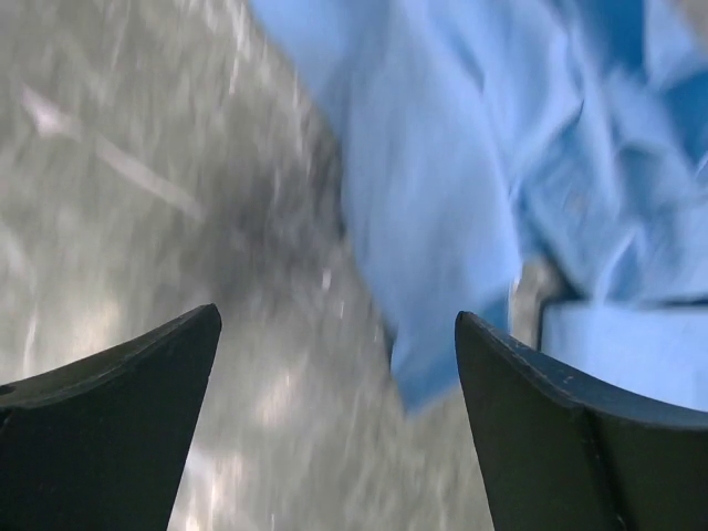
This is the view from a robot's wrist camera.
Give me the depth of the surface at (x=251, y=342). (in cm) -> Around 24 cm.
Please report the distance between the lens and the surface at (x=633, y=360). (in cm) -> It's roughly 30 cm from the lens.
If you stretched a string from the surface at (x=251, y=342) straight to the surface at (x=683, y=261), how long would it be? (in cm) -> About 27 cm.
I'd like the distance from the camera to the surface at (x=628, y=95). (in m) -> The camera is 0.29 m from the surface at (x=628, y=95).
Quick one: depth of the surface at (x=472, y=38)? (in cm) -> It's roughly 20 cm from the lens.
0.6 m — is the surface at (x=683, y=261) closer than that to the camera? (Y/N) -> Y.
